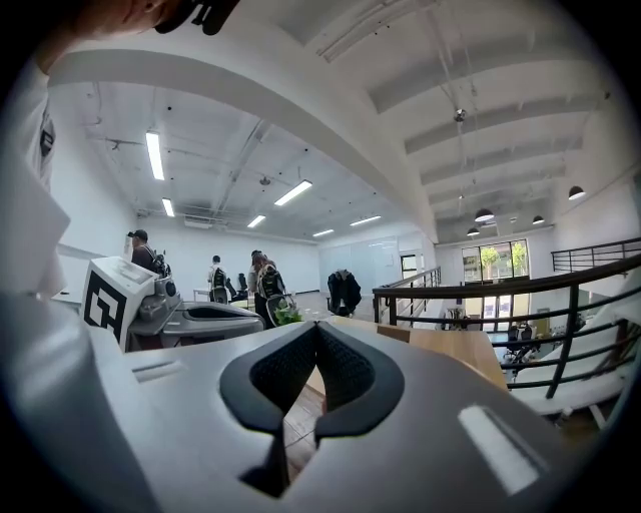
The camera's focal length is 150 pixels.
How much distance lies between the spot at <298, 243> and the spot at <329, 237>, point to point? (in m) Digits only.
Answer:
1.30
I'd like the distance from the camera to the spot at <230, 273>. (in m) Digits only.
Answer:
5.05
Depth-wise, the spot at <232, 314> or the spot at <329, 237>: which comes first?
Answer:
spot at <232, 314>
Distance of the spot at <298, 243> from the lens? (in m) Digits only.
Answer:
6.38
